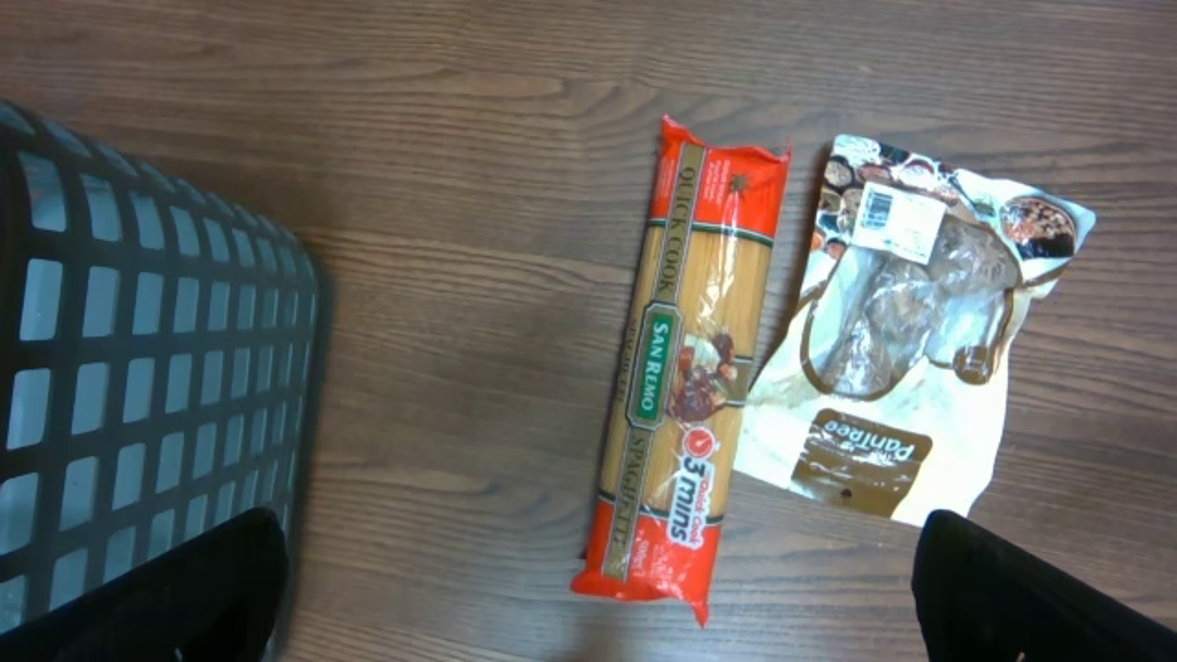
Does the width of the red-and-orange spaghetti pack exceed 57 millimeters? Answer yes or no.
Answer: yes
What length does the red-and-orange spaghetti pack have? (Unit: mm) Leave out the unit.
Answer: 286
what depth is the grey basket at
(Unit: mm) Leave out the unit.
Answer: 247
